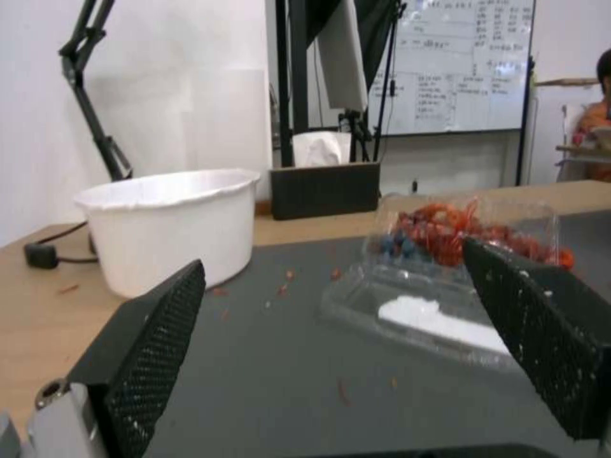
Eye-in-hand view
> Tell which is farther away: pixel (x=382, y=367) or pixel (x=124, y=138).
pixel (x=124, y=138)
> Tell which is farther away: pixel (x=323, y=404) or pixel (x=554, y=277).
pixel (x=323, y=404)
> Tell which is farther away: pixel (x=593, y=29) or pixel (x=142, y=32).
pixel (x=593, y=29)
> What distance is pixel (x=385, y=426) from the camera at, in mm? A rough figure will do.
197
